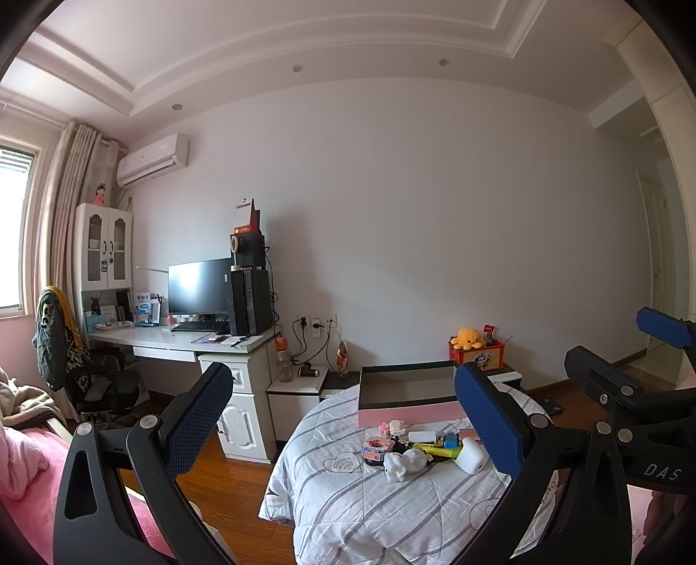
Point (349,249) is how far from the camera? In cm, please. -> 167.3 centimeters from the camera.
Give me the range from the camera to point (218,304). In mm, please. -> Its depth is about 1590 millimeters.
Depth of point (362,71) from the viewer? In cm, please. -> I'd estimate 154.3 centimeters.
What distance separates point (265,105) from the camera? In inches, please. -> 67.5 inches.
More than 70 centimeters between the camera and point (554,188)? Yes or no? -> Yes.
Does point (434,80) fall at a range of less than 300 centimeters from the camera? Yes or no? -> Yes.
